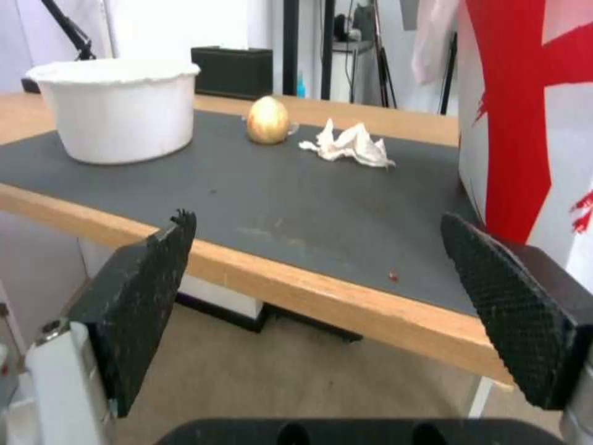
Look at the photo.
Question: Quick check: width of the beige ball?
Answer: About 76 mm.

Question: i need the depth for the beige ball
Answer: About 516 mm.

